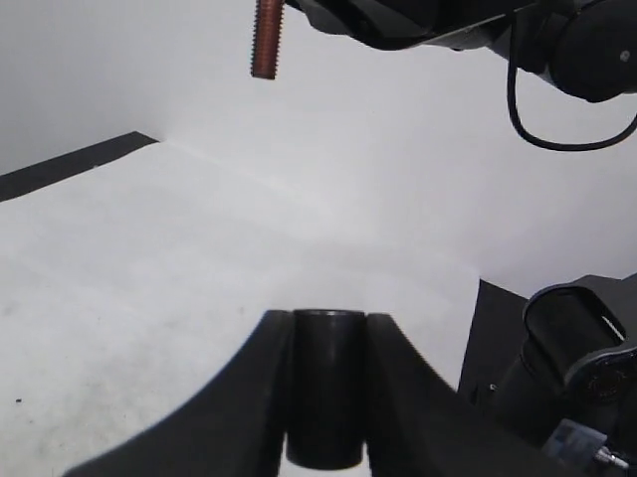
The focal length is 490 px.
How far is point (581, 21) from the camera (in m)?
0.261
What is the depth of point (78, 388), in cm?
42.8
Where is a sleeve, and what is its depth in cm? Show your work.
Pixel: (323, 398)
Endpoints: (292, 389), (365, 390)
Apparent size = √((365 − 292)² + (390 − 389)²) = 73 px
Physical size ≈ 1.6 cm
Depth = focal length × physical size ÷ apparent size = 490 × 1.6 ÷ 73 = 10.7 cm
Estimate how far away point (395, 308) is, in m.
0.627
